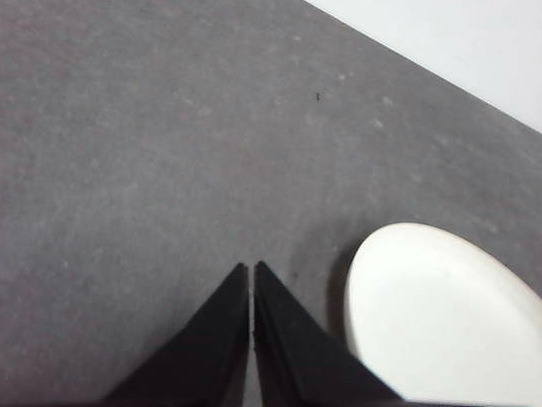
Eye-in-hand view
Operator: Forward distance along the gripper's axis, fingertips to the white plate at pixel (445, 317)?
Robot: 6.2 inches
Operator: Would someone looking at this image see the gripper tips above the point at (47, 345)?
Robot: yes
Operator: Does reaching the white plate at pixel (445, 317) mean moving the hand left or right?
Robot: right
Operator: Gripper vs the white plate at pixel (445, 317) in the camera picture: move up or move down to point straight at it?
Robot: down
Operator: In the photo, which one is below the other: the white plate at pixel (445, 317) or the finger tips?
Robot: the white plate at pixel (445, 317)
